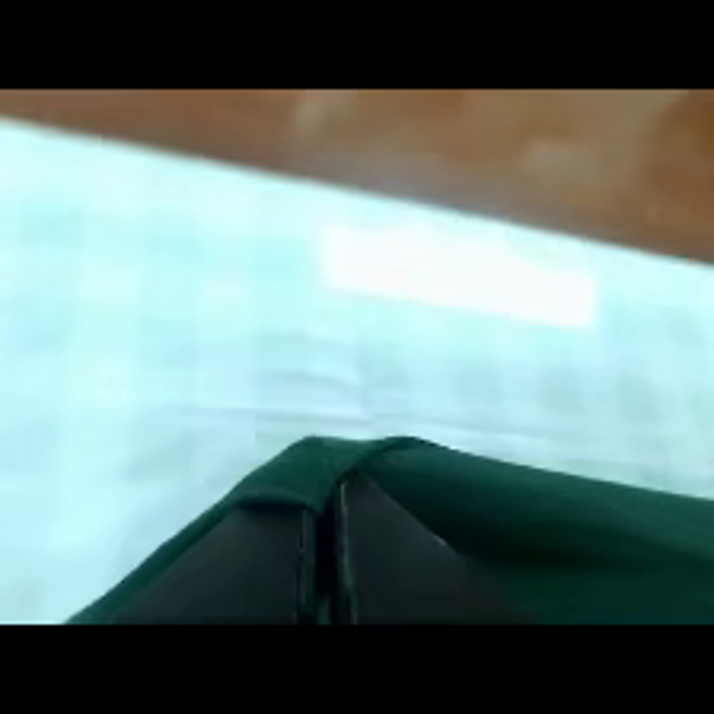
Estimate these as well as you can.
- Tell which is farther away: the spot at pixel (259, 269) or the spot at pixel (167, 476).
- the spot at pixel (259, 269)
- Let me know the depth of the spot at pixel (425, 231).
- approx. 61 cm
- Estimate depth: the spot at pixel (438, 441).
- approx. 53 cm
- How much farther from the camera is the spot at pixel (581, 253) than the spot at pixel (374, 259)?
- approx. 10 cm
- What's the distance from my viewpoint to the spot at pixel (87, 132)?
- approx. 53 cm
